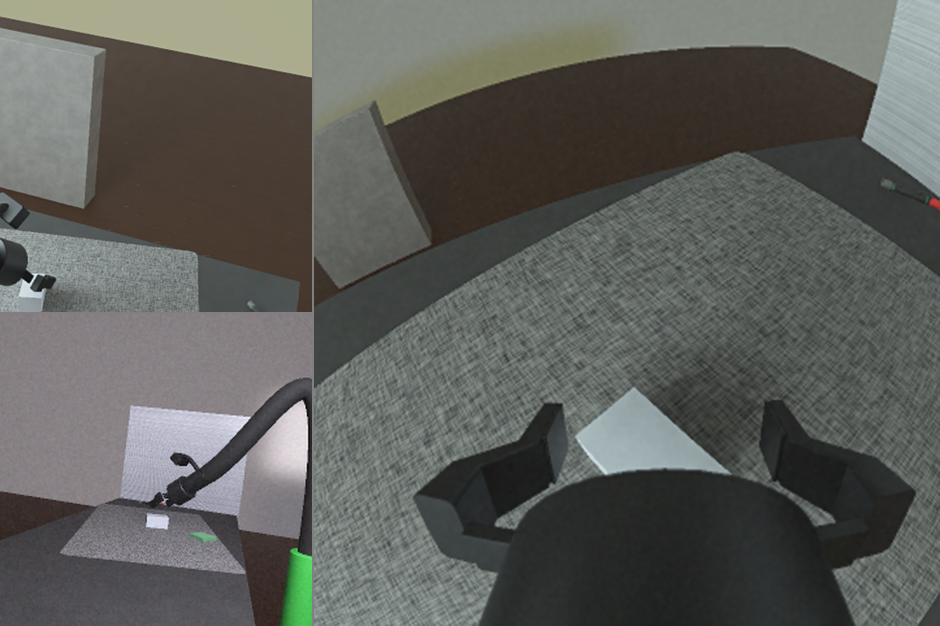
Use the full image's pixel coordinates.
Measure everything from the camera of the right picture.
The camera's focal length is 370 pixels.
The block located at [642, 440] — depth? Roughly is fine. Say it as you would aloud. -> Seventeen centimetres.
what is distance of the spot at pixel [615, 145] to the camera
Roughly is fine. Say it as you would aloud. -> Two hundred seventeen centimetres.
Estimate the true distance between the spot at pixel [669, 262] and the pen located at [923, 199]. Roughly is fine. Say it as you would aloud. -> Thirty-three centimetres.
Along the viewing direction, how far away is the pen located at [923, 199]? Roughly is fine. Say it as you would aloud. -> Thirty-three centimetres.
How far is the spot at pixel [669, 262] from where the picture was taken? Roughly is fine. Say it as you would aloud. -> Twenty-nine centimetres.
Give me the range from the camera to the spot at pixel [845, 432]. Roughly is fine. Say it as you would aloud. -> Nineteen centimetres.
